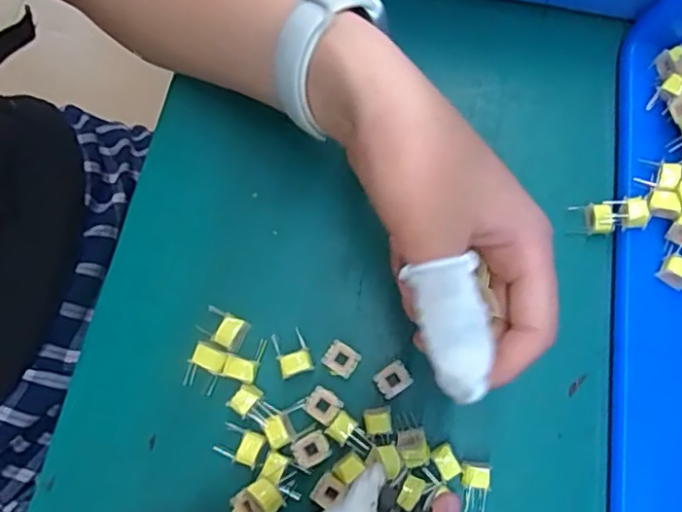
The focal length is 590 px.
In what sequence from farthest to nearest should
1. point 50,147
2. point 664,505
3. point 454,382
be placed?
1. point 50,147
2. point 664,505
3. point 454,382

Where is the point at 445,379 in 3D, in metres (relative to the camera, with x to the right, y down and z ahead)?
(0.039, 0.045, 0.212)

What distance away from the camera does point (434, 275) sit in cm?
20.9

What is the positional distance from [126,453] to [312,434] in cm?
9.3

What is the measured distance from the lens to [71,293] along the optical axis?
41.0 cm

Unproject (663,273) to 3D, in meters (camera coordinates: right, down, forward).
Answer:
(0.165, 0.009, 0.284)

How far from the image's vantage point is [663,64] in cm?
30.9

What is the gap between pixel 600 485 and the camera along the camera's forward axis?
0.286m

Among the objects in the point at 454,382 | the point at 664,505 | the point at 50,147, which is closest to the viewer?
the point at 454,382

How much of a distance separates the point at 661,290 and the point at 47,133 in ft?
1.380

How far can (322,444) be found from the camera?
0.293 meters

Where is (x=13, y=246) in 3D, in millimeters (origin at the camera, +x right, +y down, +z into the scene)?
(-204, -6, 400)

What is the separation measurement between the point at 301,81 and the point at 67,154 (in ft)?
0.830

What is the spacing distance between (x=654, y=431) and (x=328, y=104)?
0.228 m

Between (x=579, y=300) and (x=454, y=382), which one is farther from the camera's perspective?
(x=579, y=300)

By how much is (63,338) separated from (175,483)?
161 millimetres

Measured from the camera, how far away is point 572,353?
0.985 feet

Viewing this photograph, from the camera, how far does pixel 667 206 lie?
11.17 inches

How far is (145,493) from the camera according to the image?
29.9 cm

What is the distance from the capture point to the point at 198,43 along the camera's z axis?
30.0 cm

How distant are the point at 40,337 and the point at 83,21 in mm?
1012

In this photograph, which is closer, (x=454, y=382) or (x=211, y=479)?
(x=454, y=382)

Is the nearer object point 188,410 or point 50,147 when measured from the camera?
point 188,410
